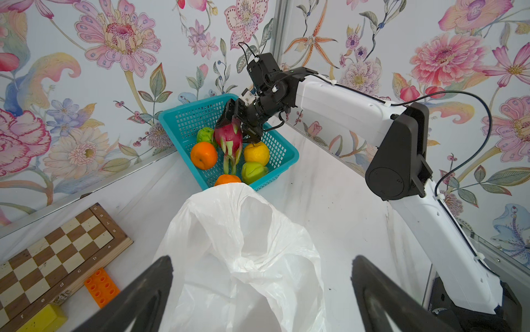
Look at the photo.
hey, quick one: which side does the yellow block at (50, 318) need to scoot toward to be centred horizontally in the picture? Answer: right
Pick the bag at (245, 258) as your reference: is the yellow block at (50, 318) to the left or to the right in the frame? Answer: left
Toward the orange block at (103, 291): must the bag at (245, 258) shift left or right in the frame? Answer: left
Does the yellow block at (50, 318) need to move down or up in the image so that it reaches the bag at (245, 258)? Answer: up
